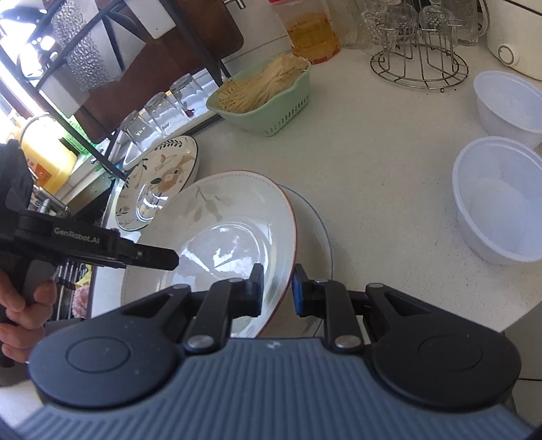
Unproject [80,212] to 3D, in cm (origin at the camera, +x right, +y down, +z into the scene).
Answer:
(-53.5, 0.8, 53.9)

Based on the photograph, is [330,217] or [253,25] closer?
[330,217]

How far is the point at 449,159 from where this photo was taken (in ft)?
0.694

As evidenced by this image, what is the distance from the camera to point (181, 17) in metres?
0.267

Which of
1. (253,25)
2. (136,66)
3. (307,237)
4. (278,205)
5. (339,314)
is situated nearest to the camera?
(339,314)

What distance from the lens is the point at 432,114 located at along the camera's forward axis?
0.819 ft

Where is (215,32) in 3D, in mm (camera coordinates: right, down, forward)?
(-108, -320, 361)

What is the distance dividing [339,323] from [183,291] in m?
0.054

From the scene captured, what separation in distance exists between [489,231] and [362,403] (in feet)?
0.701

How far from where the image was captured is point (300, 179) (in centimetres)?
27.5

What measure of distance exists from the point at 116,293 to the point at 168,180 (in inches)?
7.67

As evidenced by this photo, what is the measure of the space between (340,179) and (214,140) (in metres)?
0.231

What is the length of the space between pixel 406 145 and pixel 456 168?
0.305ft

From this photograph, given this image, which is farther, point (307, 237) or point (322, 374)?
point (307, 237)

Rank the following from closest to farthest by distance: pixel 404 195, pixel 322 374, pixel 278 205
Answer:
pixel 322 374 → pixel 278 205 → pixel 404 195

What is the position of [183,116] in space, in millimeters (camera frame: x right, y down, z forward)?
(-180, -184, 447)

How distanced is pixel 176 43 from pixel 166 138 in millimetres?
186

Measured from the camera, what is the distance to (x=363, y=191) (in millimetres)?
235

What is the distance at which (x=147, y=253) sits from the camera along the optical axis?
17.6cm

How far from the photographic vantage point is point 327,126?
30.5 cm

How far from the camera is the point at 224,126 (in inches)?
15.78

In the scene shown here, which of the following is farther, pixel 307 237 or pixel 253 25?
pixel 253 25

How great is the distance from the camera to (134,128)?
448mm
